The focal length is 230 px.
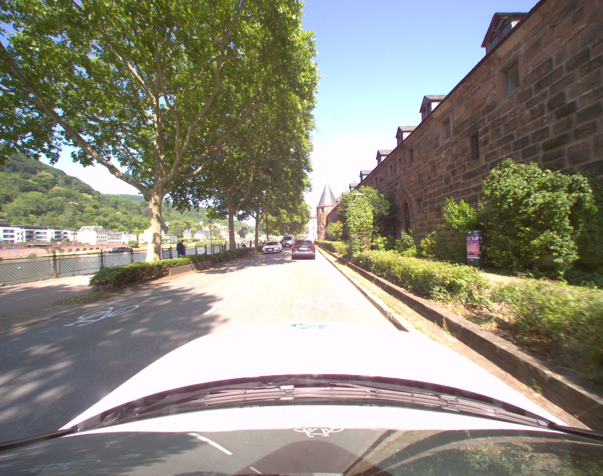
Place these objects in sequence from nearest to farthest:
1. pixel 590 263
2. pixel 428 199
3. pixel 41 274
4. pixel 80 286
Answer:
pixel 590 263 < pixel 80 286 < pixel 41 274 < pixel 428 199

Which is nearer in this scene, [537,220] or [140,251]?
[537,220]

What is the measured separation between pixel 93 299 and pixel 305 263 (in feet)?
31.4

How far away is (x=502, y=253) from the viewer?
722 cm

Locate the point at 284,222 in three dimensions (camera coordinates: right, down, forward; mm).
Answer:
(-7188, -4740, 76579)

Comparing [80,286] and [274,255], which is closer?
[80,286]

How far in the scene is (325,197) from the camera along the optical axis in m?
75.0

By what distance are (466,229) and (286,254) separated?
15707 mm

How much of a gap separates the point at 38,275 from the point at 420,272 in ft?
51.6

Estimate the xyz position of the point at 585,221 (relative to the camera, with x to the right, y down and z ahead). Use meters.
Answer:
(7.32, -0.38, 5.90)

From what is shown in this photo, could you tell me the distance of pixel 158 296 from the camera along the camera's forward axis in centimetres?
669

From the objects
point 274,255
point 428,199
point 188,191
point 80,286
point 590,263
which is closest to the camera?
point 590,263

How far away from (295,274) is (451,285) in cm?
628

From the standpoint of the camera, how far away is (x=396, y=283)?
5.65 m

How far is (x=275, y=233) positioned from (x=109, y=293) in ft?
220

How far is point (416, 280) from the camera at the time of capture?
15.5 ft

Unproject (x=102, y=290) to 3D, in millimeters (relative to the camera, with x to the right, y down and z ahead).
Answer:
(-6415, 1687, 7115)

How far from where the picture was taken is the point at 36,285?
905cm

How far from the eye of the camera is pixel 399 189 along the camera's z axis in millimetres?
19448

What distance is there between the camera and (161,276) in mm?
9804

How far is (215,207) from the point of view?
36862 millimetres

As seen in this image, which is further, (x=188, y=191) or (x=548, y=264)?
(x=188, y=191)

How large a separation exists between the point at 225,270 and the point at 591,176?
14306mm
